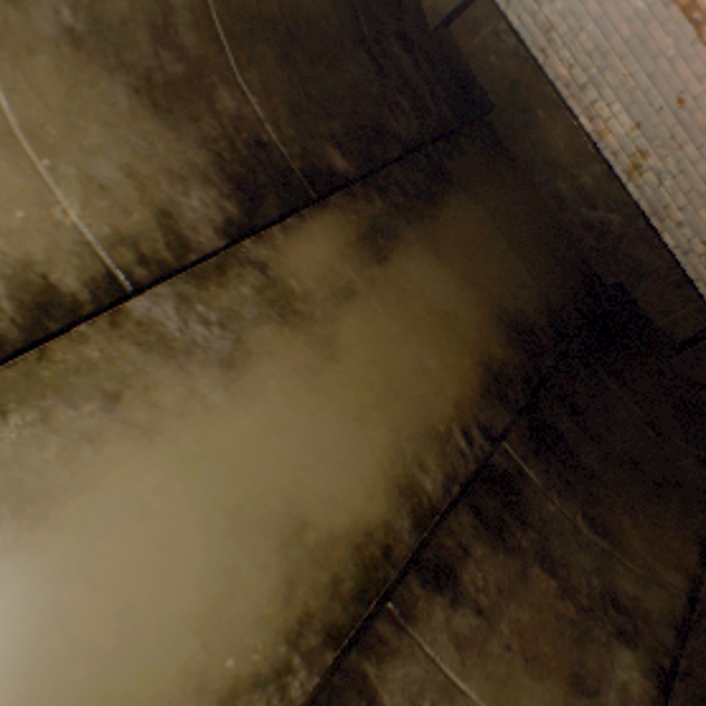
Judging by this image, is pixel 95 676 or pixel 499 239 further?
pixel 499 239

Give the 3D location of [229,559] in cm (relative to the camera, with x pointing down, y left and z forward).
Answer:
(79, 44, 339)

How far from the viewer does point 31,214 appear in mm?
3352

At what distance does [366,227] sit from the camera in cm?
473

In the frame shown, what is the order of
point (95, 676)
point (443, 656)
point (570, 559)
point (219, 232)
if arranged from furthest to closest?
point (570, 559)
point (219, 232)
point (443, 656)
point (95, 676)

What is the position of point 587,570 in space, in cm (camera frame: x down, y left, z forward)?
(116, -127, 426)

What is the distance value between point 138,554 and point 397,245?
2.35 meters

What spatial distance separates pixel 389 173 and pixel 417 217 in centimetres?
32

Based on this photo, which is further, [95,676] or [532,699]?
[532,699]

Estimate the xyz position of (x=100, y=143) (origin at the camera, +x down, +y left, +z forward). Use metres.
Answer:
(-0.88, 1.00, 3.64)

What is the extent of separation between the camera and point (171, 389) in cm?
356

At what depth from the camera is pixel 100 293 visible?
341 centimetres

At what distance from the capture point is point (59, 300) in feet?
10.8

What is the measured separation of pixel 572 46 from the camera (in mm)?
5599

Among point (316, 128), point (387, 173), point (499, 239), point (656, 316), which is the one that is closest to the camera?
point (316, 128)

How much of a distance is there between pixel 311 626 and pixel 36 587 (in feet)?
3.40

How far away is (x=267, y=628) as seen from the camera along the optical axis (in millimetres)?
3357

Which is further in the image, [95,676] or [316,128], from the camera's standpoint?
[316,128]

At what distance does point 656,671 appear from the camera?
3879 millimetres

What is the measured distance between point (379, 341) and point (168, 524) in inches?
60.0

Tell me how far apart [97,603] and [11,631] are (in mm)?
265

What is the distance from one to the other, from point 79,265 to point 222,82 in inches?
53.0

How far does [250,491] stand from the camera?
3568mm
